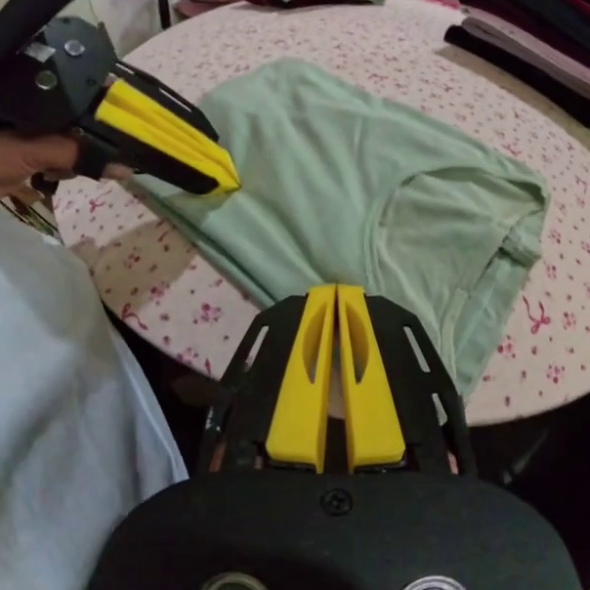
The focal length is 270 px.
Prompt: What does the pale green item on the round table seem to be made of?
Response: Soft fabric

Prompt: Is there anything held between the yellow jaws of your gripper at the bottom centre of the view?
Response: No, nothing can be seen held between those jaws.

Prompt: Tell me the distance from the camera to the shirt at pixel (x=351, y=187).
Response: 0.212 metres

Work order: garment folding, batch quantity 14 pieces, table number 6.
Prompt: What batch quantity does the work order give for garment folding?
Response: The batch quantity is 14 pieces.

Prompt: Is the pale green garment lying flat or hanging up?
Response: It is lying flat on the table.

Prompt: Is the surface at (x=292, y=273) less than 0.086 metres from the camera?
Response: nope

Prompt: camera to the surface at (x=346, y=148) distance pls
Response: 0.230 metres

